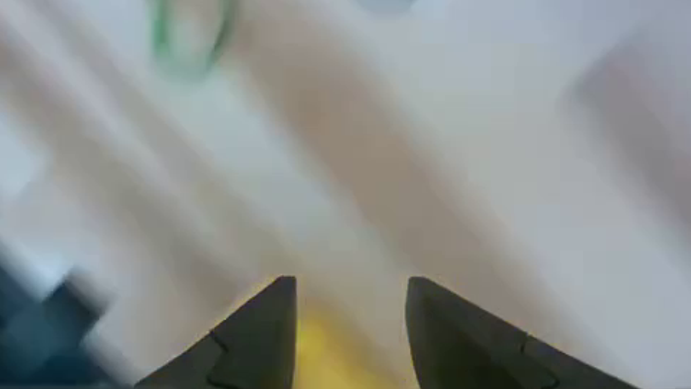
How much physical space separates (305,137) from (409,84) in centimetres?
4.5

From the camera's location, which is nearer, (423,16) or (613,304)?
(423,16)

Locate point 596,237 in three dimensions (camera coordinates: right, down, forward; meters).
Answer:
(0.100, 0.017, 0.193)

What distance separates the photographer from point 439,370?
3.38 inches

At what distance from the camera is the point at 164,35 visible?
182 millimetres

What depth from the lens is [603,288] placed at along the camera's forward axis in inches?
7.82

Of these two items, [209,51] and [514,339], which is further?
[209,51]

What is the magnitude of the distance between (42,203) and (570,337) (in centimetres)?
24.0

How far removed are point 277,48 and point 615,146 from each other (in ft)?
0.44

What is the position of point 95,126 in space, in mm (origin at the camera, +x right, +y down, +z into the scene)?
(-106, -29, 191)

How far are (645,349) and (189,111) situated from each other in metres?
0.22

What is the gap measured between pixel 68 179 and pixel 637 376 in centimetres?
26.3

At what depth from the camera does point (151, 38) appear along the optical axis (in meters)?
0.18

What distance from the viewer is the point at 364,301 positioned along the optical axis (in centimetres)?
20.5

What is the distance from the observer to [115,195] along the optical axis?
0.20 meters

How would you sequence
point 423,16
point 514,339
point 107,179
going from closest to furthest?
point 514,339 < point 423,16 < point 107,179

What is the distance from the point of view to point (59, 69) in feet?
0.61

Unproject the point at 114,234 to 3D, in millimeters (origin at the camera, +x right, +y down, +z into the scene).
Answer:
(-104, 18, 203)

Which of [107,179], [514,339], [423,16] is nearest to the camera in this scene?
[514,339]

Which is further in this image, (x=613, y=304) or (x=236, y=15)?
(x=613, y=304)

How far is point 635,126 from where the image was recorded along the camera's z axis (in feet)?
0.60

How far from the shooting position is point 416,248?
0.649 ft

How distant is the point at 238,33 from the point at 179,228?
0.09 meters
